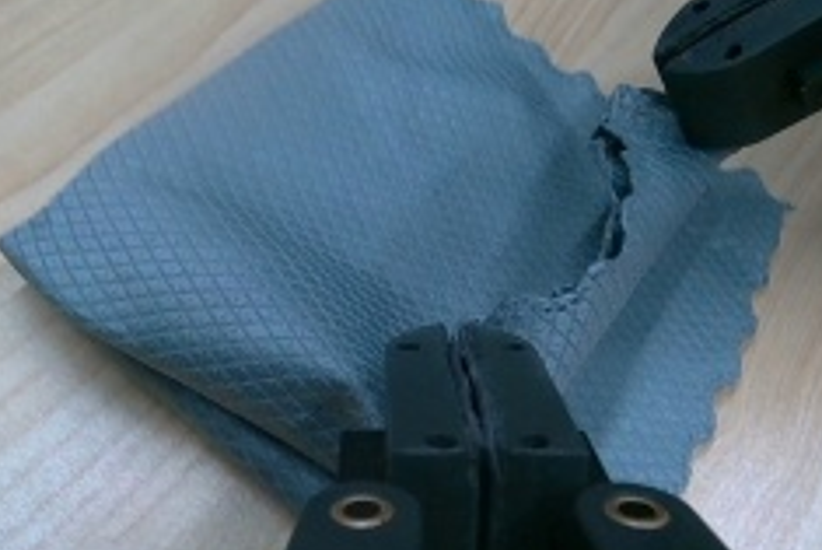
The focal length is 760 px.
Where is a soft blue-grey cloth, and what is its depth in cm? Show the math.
Position in the image: (397, 180)
Opposite edges: (210, 77), (687, 478)
Span in the image = √((687 − 210)² + (478 − 77)²) = 623 px
Physical span ≈ 11.4 cm
Distance from the camera = focal length × physical span / span in the image = 760 × 11.4 / 623 = 13.9 cm
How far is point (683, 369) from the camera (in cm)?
13.9
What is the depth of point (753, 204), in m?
0.167
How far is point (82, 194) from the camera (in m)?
0.111
